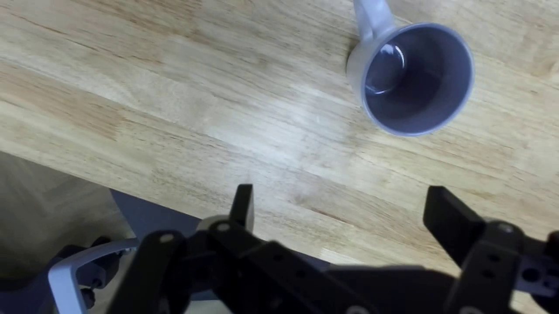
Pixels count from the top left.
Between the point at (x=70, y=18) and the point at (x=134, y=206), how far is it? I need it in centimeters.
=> ~44.4 centimeters.
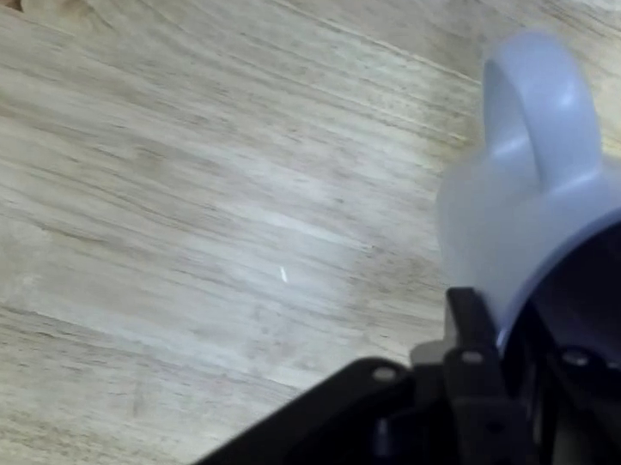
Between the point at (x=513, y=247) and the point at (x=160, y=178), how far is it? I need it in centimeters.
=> ~22.7 centimeters.
